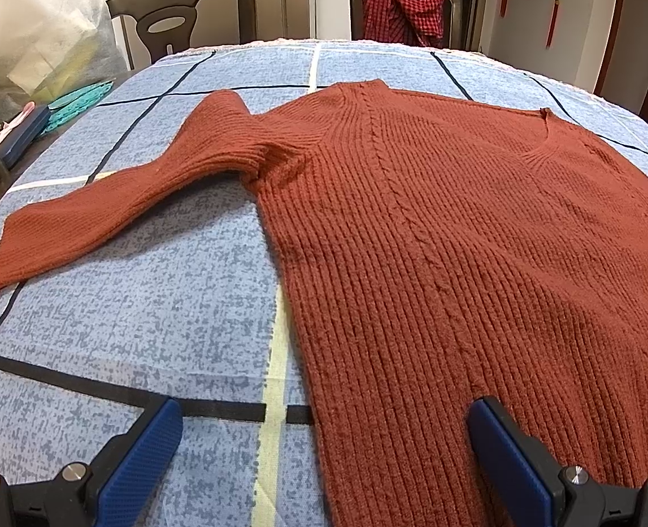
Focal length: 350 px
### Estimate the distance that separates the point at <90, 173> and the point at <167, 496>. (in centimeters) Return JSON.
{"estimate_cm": 23.2}

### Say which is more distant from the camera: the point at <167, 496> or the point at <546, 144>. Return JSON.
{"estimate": "point at <546, 144>"}

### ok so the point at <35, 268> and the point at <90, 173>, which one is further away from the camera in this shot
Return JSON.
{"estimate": "point at <90, 173>"}

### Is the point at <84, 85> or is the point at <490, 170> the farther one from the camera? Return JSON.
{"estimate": "point at <84, 85>"}

